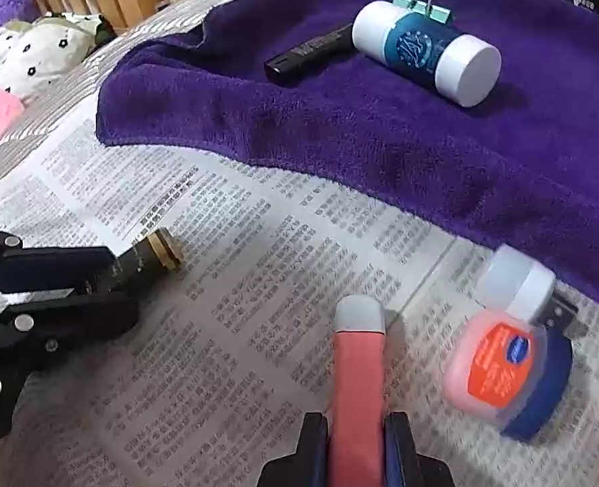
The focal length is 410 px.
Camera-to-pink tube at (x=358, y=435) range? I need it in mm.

102 millimeters.

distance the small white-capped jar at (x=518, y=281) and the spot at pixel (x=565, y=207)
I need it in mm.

29 millimeters.

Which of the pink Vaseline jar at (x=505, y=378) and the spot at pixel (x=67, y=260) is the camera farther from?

The spot at pixel (x=67, y=260).

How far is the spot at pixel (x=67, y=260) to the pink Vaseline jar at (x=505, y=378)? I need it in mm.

164 millimeters.

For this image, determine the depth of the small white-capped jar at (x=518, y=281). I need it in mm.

113 millimeters.

